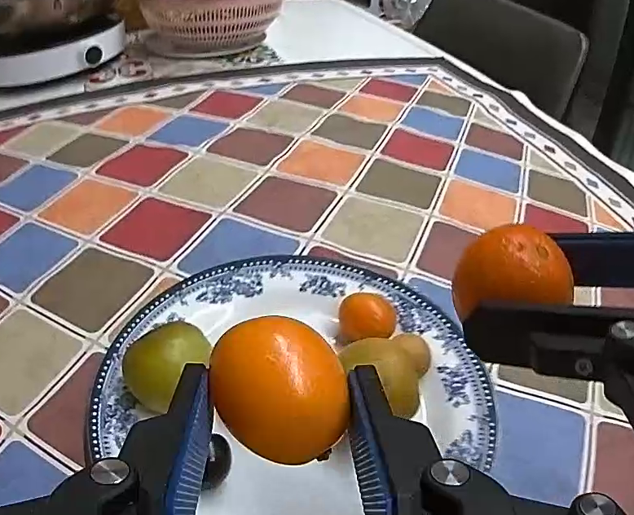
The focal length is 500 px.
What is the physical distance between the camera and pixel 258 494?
0.22 meters

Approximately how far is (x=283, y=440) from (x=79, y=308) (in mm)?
254

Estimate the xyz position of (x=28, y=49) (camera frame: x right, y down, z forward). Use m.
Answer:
(-0.387, -0.285, 0.557)

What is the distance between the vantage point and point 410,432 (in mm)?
92

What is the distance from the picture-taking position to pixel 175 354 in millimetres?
231

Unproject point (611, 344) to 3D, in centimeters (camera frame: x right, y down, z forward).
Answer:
(6.7, 2.0, 9.9)

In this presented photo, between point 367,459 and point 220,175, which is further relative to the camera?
point 220,175

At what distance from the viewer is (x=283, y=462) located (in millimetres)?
104

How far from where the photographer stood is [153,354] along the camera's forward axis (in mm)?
228

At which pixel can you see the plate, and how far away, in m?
(456, 433), 0.246 m

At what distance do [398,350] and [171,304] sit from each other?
143 mm

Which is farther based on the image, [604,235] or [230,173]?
[230,173]

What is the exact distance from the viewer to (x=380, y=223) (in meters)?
0.40

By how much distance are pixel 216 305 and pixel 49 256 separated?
14.7 cm

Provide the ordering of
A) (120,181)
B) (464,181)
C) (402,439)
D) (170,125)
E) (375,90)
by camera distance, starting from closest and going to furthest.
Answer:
(402,439)
(120,181)
(464,181)
(170,125)
(375,90)

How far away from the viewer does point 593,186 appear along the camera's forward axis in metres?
0.48

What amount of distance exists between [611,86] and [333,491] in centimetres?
155.8

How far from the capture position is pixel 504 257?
0.445 ft
